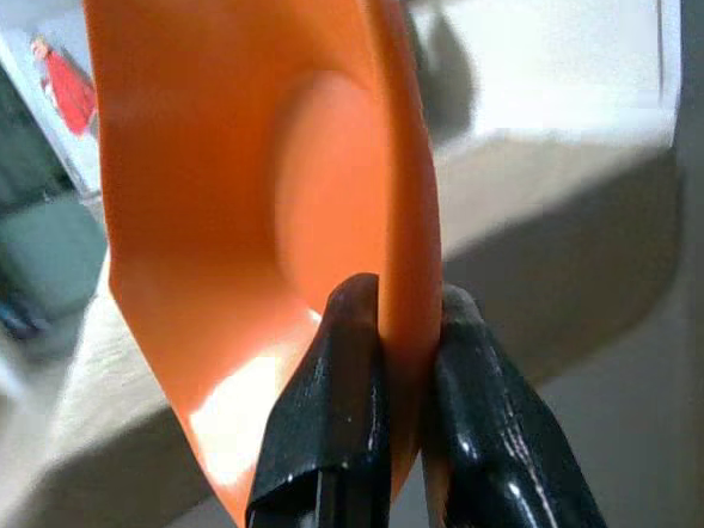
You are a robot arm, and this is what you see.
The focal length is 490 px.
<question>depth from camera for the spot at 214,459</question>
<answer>roughly 17.5 cm</answer>
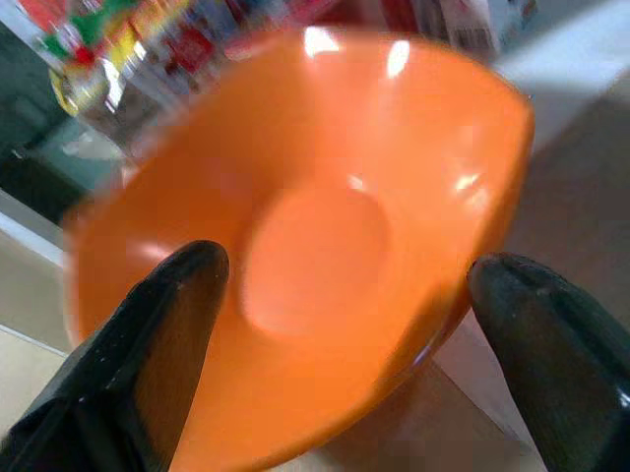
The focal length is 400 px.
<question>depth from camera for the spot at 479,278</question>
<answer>roughly 9.5 cm</answer>
